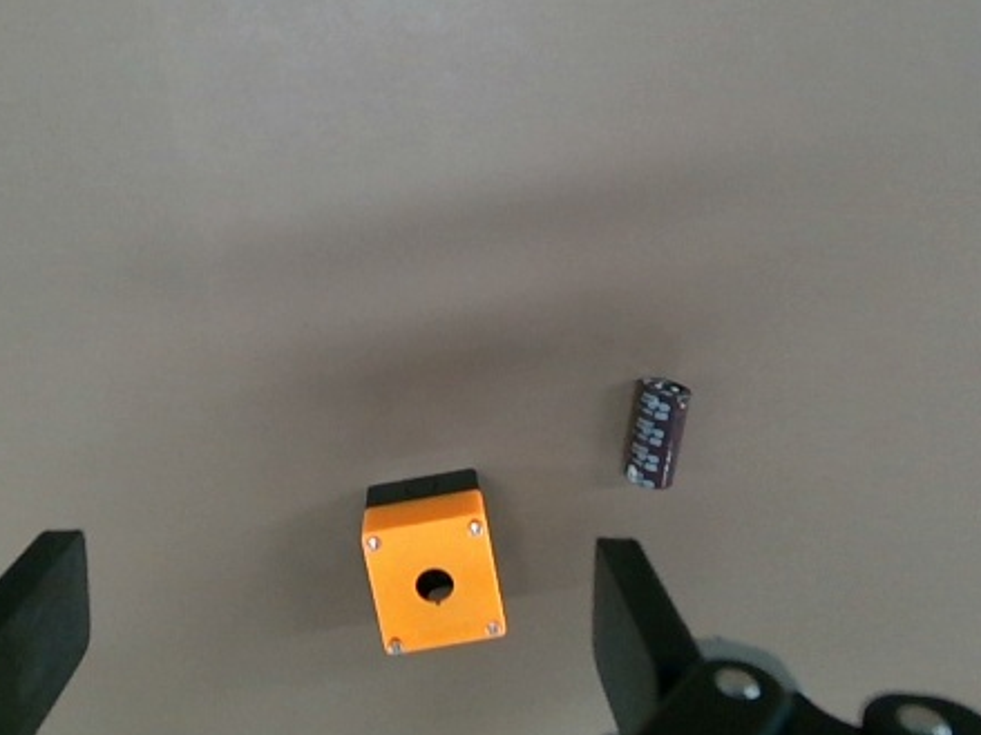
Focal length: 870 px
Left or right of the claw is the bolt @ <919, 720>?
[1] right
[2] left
1
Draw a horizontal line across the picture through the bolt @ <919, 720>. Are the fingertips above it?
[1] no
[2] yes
2
